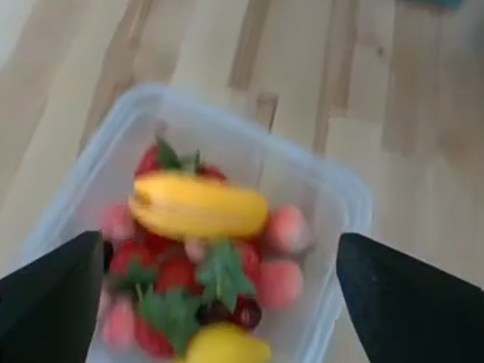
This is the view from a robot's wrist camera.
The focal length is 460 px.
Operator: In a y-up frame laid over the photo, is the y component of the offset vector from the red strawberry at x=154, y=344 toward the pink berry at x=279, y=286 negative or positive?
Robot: positive
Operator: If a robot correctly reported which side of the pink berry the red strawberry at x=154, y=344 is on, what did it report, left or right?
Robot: left
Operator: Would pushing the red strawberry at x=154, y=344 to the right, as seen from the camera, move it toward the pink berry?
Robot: yes
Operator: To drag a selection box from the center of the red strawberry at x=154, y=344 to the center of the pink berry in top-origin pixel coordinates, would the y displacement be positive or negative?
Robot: negative
